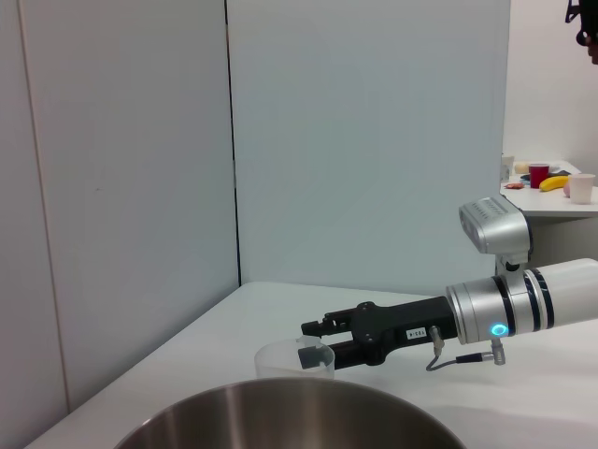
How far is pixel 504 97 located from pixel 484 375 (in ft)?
1.22

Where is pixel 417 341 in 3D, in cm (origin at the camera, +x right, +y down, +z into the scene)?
(11.7, 10.8, 53.7)

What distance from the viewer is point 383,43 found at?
0.79 metres

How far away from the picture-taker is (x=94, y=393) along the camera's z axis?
61.2cm

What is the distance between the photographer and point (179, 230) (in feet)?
2.48

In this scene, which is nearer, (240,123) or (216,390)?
(216,390)

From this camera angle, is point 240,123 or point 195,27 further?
point 240,123

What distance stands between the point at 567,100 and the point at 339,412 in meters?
2.29

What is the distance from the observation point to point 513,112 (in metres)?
2.42

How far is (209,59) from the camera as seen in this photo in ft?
2.63

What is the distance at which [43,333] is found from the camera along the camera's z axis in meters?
0.54

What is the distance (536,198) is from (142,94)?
4.887 ft

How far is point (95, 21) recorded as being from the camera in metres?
0.58

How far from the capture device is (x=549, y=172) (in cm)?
207.4

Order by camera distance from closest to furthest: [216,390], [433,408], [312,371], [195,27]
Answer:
[216,390] < [312,371] < [433,408] < [195,27]

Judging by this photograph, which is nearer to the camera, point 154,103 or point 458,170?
point 154,103

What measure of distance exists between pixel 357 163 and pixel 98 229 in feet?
1.30

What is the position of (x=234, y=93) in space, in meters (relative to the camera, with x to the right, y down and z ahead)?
(-0.090, -0.204, 0.870)

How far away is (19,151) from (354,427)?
361 mm

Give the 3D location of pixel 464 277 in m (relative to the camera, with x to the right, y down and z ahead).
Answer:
(0.253, 0.074, 0.841)

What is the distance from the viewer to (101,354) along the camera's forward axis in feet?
2.03

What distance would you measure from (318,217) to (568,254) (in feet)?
3.79

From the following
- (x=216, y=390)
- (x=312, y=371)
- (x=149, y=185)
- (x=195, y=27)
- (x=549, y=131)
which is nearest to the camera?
(x=216, y=390)
